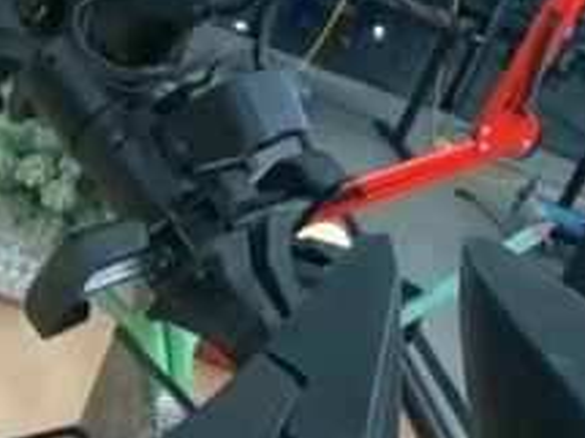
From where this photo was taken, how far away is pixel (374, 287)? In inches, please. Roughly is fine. Pixel (374, 287) sits about 4 in away.
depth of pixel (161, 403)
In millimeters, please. 458 mm, roughly.
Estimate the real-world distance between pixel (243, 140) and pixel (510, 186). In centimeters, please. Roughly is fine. About 462 cm.
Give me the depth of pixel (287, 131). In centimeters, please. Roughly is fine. Looks like 41 cm.
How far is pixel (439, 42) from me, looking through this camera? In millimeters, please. It's about 4878 mm away.
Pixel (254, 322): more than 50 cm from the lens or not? No
